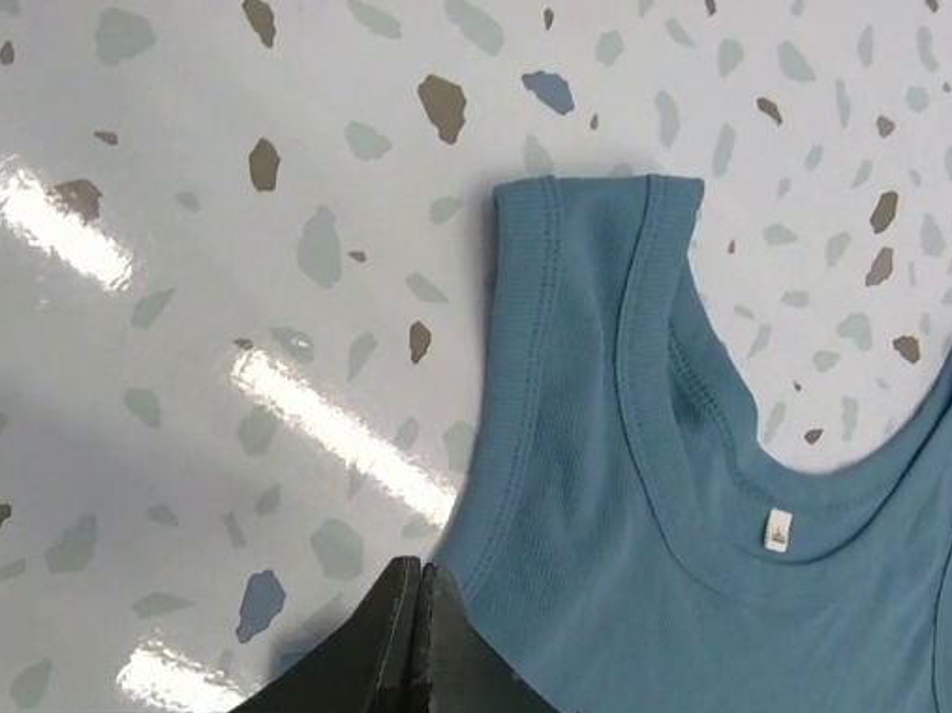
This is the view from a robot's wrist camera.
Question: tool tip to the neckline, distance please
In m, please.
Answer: 0.149

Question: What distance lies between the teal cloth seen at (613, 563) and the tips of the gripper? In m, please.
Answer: 0.134

